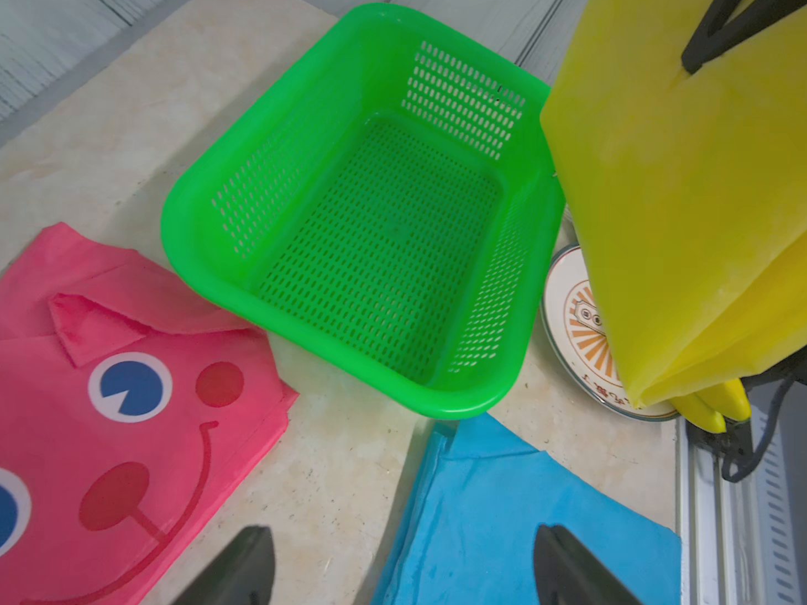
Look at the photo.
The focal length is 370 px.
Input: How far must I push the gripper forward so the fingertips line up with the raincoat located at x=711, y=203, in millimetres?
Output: approx. 124 mm
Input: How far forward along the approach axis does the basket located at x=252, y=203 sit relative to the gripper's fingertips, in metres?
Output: approx. 0.254 m
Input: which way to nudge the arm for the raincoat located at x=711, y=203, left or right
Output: right
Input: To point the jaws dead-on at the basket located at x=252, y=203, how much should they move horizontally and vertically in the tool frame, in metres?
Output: left 0.115 m / up 0.031 m
